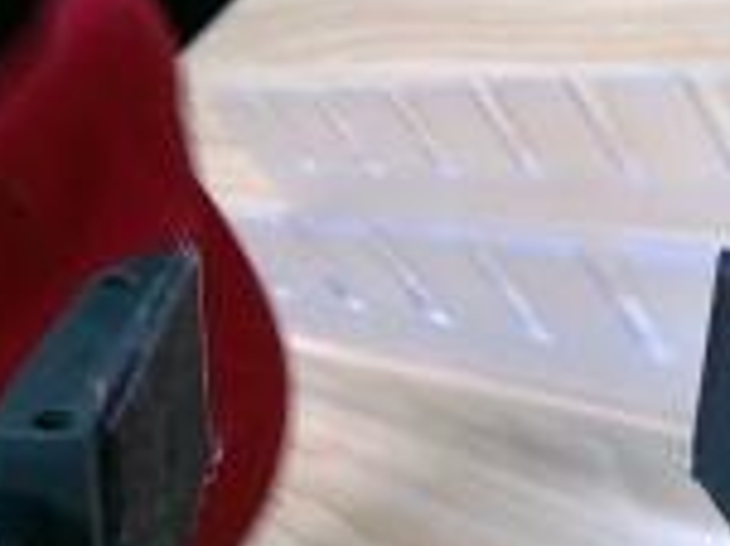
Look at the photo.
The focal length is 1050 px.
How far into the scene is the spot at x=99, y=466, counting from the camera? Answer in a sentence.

Relative to the camera, the spot at x=99, y=466 sits at a depth of 75 mm.

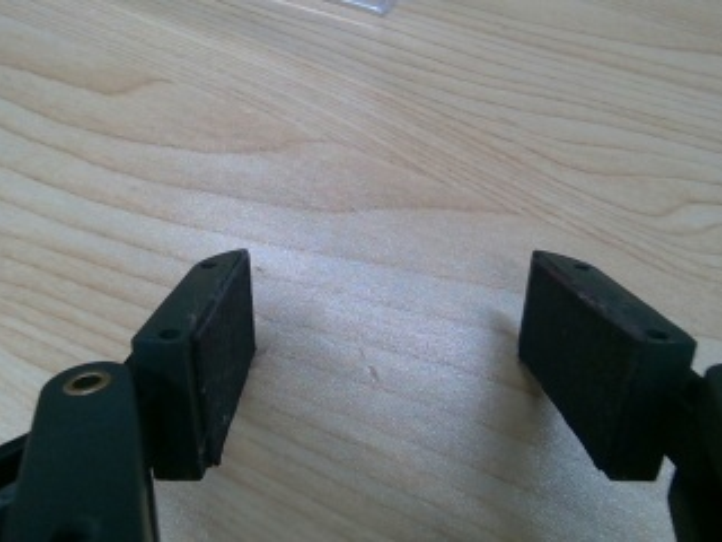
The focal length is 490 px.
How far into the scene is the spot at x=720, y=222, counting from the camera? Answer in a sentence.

Relative to the camera, the spot at x=720, y=222 sits at a depth of 129 mm.

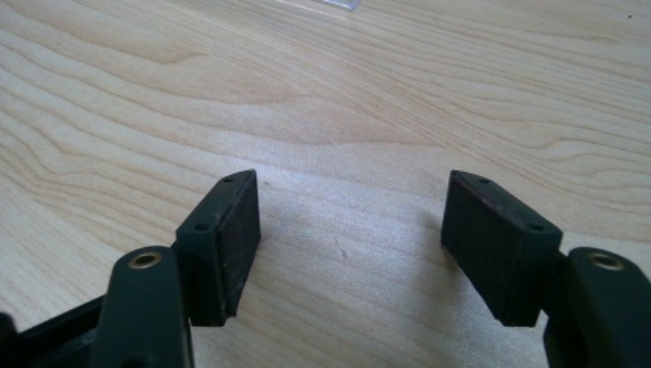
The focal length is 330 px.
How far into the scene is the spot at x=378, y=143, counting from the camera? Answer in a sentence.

Relative to the camera, the spot at x=378, y=143 sits at a depth of 127 mm.

